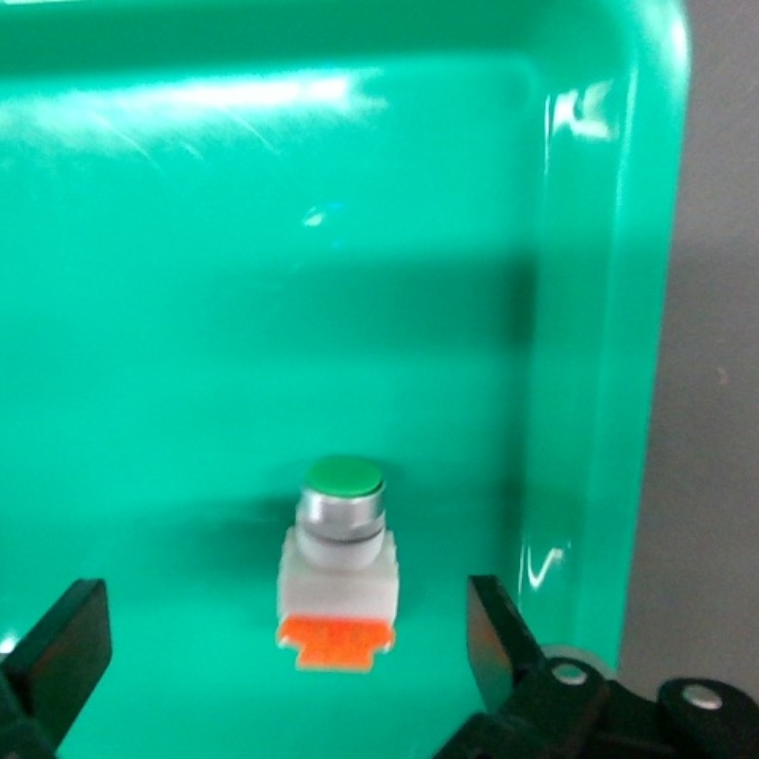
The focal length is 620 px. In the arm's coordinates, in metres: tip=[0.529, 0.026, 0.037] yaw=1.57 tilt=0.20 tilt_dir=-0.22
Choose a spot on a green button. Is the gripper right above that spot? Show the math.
Green button: pixel (336, 475)
Going straight down, the gripper lands at: (298, 569)
Offset right in the picture ~ 0.012 m
Offset up in the picture ~ 0.025 m
Picture right, in the arm's axes = (cos(yaw), sin(yaw)) = (cos(1.57), sin(1.57)) = (0.001, 1.000)
Picture up, in the arm's axes = (-sin(yaw), cos(yaw)) = (-1.000, 0.001)
Move = offset right * picture right + offset up * picture up = 0.012 * (0.001, 1.000) + 0.025 * (-1.000, 0.001) = (-0.025, 0.012) m
Goal = tip + move = (0.529, 0.026) + (-0.025, 0.012) = (0.504, 0.038) m
Length of the move = sqrt((-0.025)**2 + 0.012**2) = 0.028 m
Lined up (within 0.02 m)? 0.028 >= 0.02, so no
